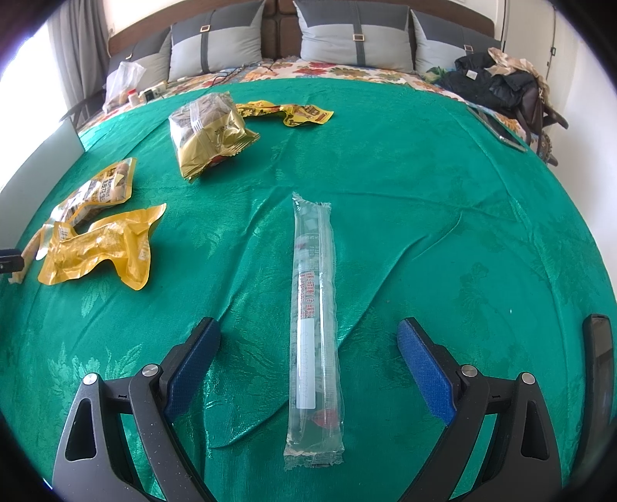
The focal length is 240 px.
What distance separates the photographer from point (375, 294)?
4.99 inches

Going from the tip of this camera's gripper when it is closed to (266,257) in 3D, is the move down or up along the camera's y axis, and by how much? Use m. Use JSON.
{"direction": "up", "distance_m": 0.036}

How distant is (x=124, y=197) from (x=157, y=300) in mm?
122

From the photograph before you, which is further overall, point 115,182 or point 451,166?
point 451,166

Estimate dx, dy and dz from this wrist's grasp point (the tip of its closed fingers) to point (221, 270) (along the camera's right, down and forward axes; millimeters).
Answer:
(-52, -28, 9)

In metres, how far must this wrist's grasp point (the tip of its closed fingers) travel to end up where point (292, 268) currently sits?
0.032

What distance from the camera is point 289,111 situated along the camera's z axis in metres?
0.251

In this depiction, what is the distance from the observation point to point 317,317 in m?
0.112

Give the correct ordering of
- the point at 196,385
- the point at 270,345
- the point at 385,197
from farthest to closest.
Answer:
the point at 385,197 → the point at 270,345 → the point at 196,385

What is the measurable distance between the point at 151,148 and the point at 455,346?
1.243 ft

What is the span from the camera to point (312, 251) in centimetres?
13.7

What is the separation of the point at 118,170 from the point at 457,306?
32.6cm

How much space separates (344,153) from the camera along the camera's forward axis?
20.8cm

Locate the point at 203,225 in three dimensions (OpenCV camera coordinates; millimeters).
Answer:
(-74, -22, 160)

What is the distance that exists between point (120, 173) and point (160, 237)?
4.65 inches

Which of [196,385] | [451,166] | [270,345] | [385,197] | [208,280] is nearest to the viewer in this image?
[196,385]

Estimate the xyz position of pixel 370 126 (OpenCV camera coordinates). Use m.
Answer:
(0.077, -0.154, 0.247)

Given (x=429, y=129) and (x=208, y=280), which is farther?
(x=429, y=129)

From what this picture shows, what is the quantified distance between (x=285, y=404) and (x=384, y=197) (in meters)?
0.154

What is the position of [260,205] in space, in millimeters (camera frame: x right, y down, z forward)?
(-33, -37, 168)

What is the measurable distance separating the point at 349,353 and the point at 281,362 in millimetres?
34

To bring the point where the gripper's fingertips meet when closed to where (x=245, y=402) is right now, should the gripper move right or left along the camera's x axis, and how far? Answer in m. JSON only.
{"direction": "left", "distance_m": 0.030}

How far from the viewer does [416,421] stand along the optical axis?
8.6cm

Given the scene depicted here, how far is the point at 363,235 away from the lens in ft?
0.495

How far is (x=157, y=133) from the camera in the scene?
279mm

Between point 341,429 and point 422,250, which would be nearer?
point 341,429

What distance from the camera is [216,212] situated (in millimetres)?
167
